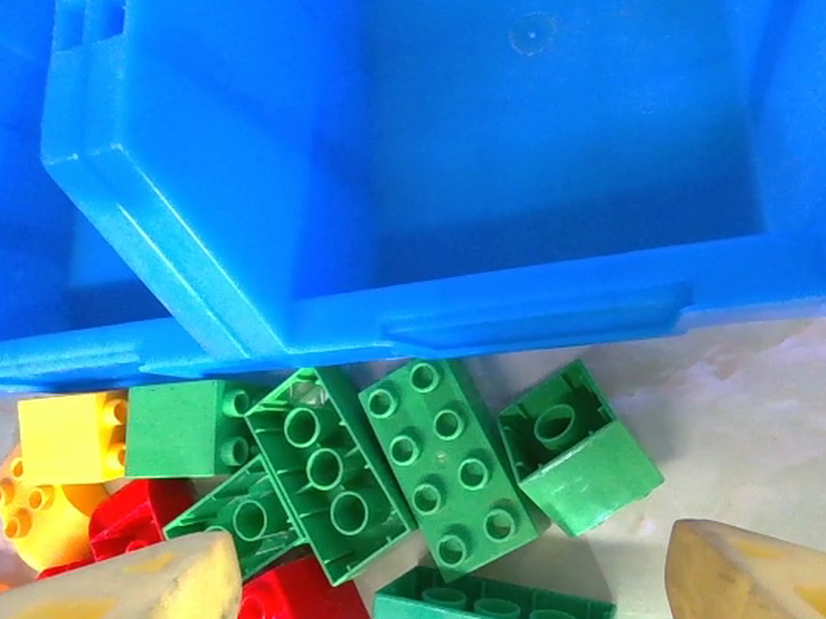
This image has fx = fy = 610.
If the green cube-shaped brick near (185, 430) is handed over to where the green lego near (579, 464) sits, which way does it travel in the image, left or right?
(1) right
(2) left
1
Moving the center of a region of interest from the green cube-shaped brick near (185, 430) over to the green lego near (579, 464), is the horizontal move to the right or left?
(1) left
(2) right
2
